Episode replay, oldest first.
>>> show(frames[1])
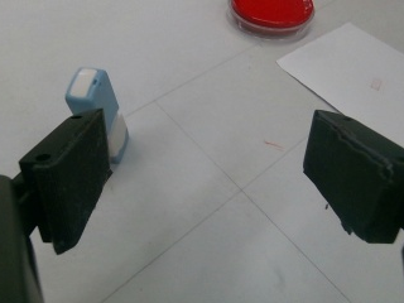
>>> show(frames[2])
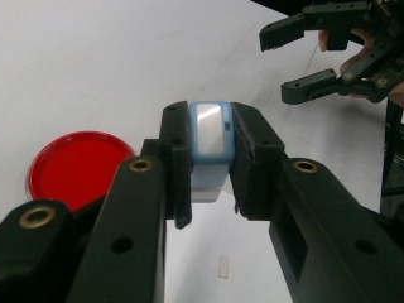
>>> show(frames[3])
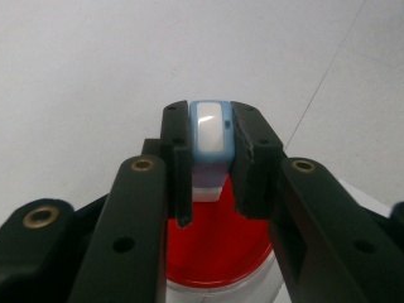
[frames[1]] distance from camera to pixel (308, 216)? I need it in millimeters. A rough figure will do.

The range from the camera to pixel (308, 216) is 162 mm.

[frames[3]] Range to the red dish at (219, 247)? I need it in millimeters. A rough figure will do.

The distance between the lens and the red dish at (219, 247) is 125 mm.

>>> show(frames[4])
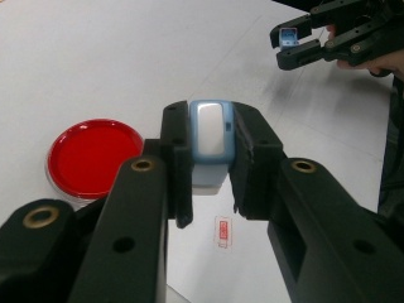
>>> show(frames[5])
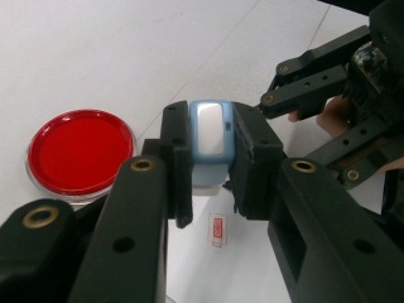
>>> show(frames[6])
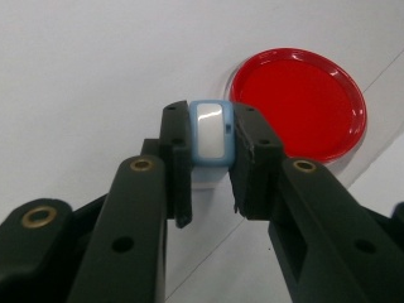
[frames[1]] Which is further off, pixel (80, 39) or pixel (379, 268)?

Comparing pixel (80, 39) with pixel (379, 268), the object at greater depth is pixel (80, 39).

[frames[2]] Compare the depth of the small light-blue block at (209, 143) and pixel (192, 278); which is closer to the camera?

Looking at the small light-blue block at (209, 143) and pixel (192, 278), what sits nearer the lens is the small light-blue block at (209, 143).

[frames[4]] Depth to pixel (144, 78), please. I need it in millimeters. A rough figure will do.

The distance from the camera to pixel (144, 78) is 297 mm.

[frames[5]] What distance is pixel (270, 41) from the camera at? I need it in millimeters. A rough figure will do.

The photo places pixel (270, 41) at a depth of 340 mm.

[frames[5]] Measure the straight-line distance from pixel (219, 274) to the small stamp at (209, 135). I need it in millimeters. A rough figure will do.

The small stamp at (209, 135) lies at a distance from pixel (219, 274) of about 113 mm.

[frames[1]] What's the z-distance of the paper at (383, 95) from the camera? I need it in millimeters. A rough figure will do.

The camera sees the paper at (383, 95) at a depth of 218 mm.

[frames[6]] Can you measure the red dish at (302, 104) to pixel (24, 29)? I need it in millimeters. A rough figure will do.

The 3D distance between the red dish at (302, 104) and pixel (24, 29) comes to 186 mm.

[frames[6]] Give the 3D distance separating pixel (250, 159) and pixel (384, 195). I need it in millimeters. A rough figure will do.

From pixel (250, 159) to pixel (384, 195) it is 106 mm.

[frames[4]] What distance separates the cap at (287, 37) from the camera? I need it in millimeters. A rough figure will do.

The distance from the camera to the cap at (287, 37) is 277 mm.

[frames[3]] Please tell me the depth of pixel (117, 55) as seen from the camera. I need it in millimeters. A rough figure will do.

The estimated depth of pixel (117, 55) from the camera is 185 mm.

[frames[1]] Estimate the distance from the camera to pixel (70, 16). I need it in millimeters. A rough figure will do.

The photo places pixel (70, 16) at a depth of 252 mm.

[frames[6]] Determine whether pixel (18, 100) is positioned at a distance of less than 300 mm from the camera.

yes

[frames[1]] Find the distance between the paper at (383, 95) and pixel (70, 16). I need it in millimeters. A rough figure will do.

A straight line from the paper at (383, 95) to pixel (70, 16) would be 281 mm long.

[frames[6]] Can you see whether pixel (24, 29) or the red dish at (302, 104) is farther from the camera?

Of the pair pixel (24, 29) and the red dish at (302, 104), the one farther out is pixel (24, 29).

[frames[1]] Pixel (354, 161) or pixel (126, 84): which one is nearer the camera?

In the depth comparison of pixel (354, 161) and pixel (126, 84), the closer one is pixel (354, 161).

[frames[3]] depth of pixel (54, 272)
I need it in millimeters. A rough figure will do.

The depth of pixel (54, 272) is 52 mm.

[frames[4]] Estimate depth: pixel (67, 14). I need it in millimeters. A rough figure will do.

The distance between the lens and pixel (67, 14) is 347 mm.

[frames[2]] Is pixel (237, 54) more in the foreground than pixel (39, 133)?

no

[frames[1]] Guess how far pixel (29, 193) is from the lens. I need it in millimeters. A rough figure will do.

From the look of it, pixel (29, 193) is 70 mm from the camera.

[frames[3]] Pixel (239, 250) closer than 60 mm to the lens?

no

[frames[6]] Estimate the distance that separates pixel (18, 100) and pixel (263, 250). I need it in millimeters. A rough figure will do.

The estimated distance from pixel (263, 250) to pixel (18, 100) is 160 mm.

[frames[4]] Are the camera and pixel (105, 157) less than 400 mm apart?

yes

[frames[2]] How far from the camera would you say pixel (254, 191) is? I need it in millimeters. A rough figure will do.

From where the picture was taken, pixel (254, 191) is about 89 mm away.

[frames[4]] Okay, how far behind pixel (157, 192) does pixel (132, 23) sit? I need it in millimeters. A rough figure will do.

The front-to-back separation from pixel (157, 192) back to pixel (132, 23) is 289 mm.

